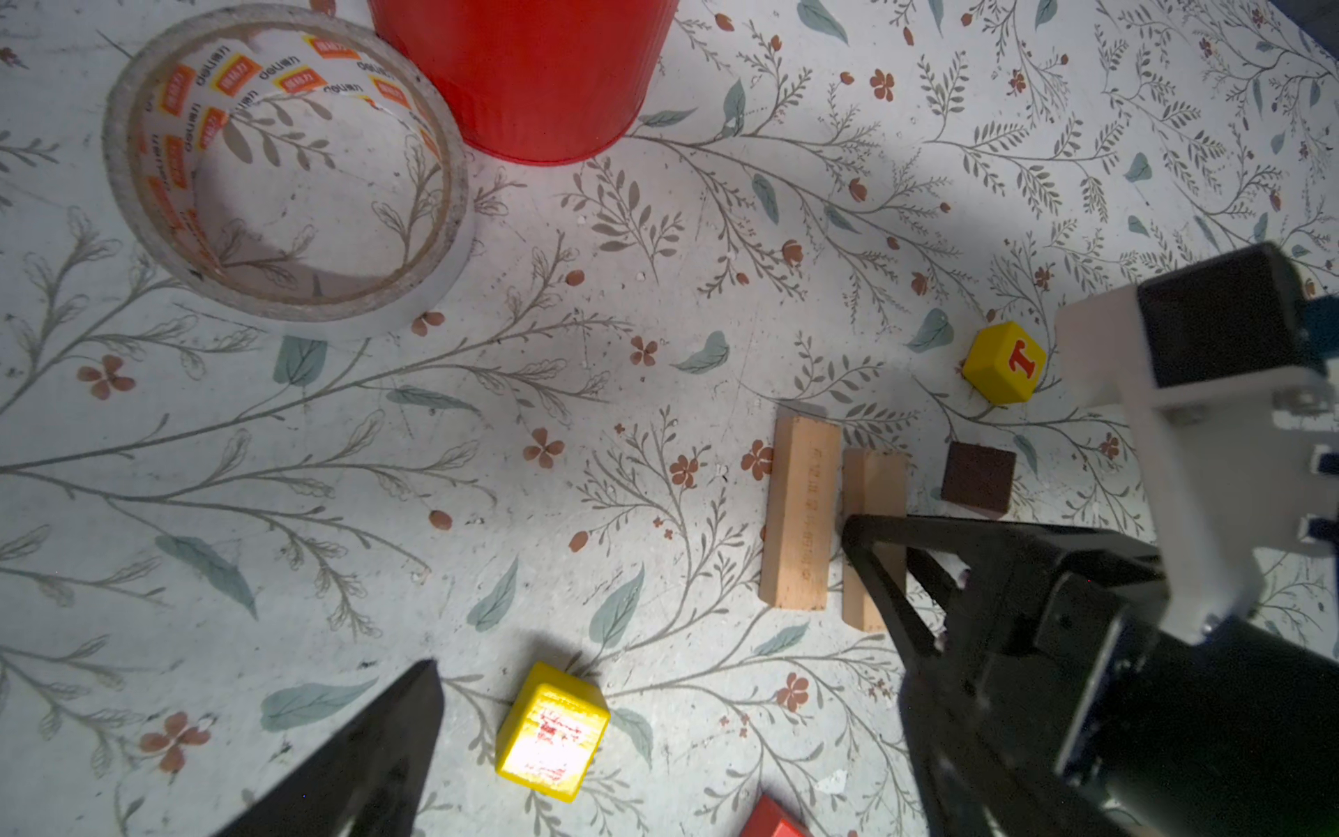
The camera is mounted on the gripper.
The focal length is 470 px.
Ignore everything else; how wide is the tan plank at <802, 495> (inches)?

1.1 inches.

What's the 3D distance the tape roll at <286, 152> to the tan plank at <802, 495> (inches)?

8.8 inches.

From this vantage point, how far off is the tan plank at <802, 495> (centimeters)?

19.9 centimeters.

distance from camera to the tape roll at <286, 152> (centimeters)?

16.0 centimeters.

